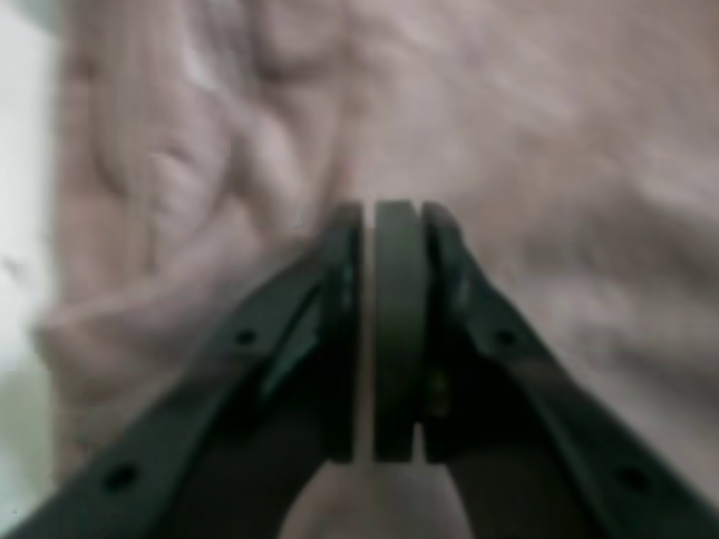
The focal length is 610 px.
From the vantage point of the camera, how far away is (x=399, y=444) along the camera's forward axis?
3.97 inches

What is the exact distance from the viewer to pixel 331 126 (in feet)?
0.513

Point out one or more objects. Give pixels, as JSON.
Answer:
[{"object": "t-shirt", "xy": [551, 94]}]

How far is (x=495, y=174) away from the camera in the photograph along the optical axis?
0.154 m

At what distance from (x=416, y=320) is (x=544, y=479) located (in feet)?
0.114

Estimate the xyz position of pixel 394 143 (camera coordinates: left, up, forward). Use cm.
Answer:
(-0.9, 3.2, 15.5)

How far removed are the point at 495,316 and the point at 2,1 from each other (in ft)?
0.618

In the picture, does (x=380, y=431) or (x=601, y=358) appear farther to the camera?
(x=601, y=358)

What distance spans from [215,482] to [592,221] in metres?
0.114

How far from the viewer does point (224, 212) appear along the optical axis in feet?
0.497

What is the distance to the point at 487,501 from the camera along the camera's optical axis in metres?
0.085

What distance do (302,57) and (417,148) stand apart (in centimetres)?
4.0

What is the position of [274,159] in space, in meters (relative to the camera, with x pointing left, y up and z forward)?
(0.021, 0.028, 0.154)

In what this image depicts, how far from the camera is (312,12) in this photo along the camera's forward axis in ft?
0.536

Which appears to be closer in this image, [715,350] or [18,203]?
[715,350]

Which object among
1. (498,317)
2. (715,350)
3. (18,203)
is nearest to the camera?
(498,317)

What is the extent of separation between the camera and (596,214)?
148mm

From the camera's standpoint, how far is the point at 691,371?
137 millimetres
